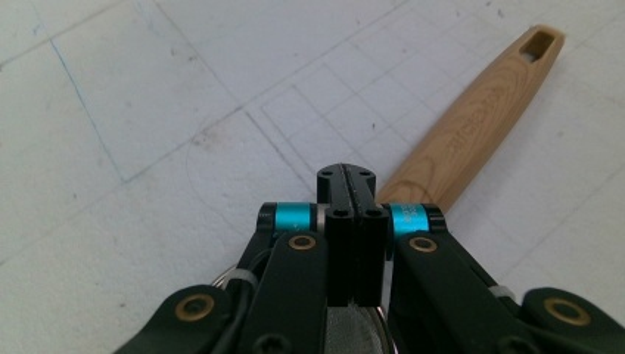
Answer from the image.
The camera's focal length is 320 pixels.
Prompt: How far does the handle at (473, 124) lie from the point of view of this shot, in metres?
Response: 0.124

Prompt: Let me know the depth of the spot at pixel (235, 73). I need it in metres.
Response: 0.165

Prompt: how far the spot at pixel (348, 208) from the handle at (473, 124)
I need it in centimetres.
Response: 7.9

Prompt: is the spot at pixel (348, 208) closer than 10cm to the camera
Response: Yes.

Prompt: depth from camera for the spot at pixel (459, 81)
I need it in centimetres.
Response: 14.7

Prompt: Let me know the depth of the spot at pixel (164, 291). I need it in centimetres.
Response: 12.0

